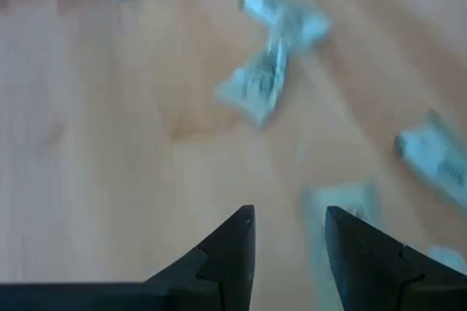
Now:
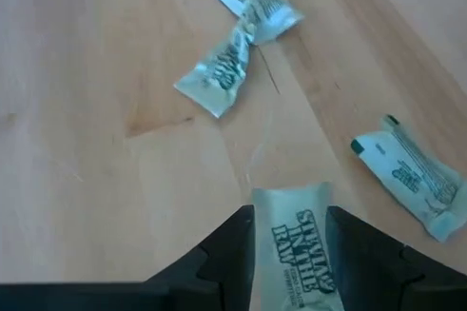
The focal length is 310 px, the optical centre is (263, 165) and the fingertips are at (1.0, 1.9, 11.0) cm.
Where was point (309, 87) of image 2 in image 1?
[346, 92]
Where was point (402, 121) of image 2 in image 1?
[444, 117]
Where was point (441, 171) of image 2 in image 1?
out of view
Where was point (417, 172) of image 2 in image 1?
[462, 165]
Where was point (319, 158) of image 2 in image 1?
[360, 158]
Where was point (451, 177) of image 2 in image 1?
out of view
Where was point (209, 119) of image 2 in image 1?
[250, 125]
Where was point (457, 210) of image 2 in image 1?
out of view
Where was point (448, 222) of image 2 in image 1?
out of view
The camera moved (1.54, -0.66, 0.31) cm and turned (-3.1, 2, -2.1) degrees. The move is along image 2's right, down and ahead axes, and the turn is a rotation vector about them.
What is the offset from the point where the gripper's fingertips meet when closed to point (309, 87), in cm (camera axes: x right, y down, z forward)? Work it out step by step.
In image 1: (346, 92)
Lens distortion: small
Without the rotation = (346, 92) rotated by (3.1, -2, 2.1) degrees = (339, 78)
Parallax in x = 339 - 309 = 30 px
Pixels from centre = 339 - 263 = 76 px
Depth = (focal length · move right - pixels from centre · move ahead) / parallax = (310 · 1.54 - 76 · 0.31) / 30 = (477.4 - 23.56) / 30 = 453.84 / 30 = 15.1 cm
Right of the camera = (x - centre x) · depth / focal length = (309 - 263) · 15.1 / 310 = 2.2 cm
Down from the camera = (y - centre y) · depth / focal length = (87 - 165) · 15.1 / 310 = -3.8 cm
From the fingertips = (right, down, depth) - fingertips = (2.2, -3.8, 15.1) - (1.0, 1.9, 11.0) = (1.2, -5.7, 4.1) cm
Would the fingertips close on that exact spot? no
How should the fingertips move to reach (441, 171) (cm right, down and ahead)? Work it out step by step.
In image 1: out of view, so can't triangulate
Depth by eye ≈ 13.1 cm
Right of the camera = (x - centre x) · depth / focal length = (441 - 263) · 13.1 / 310 = 7.5 cm
Down from the camera = (y - centre y) · depth / focal length = (171 - 165) · 13.1 / 310 = 0.3 cm
From the fingertips = (right, down, depth) - fingertips = (7.5, 0.3, 13.1) - (1.0, 1.9, 11.0) = (6.5, -1.6, 2.1) cm
Would the fingertips close on that exact spot? no
